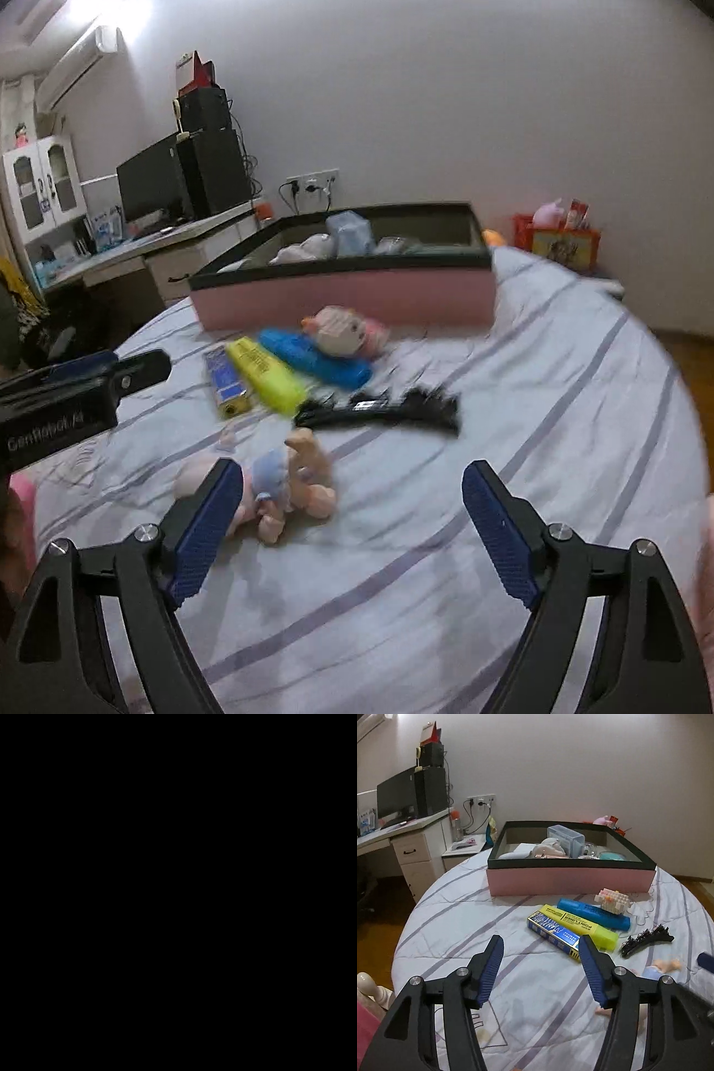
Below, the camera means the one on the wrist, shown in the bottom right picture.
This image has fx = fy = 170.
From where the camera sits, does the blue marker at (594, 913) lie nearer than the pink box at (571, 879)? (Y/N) Y
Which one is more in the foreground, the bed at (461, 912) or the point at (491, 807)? bed at (461, 912)
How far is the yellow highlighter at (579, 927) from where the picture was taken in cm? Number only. 18.7
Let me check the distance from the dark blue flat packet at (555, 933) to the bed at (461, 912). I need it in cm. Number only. 13.1
